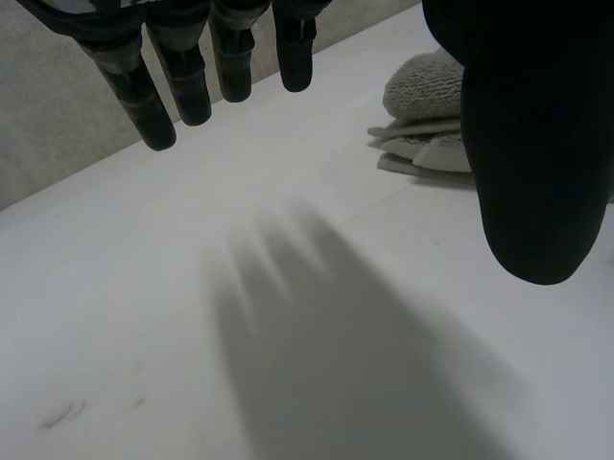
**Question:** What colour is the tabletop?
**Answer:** White

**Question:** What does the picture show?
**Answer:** A dark robot hand reaches over a white surface, casting a shadow, with folded grey cloth near the right side.

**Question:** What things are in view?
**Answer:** Robot fingers, folded cloth, a flat surface, a shadow

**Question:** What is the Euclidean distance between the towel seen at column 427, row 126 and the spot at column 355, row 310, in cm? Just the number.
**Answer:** 14.1

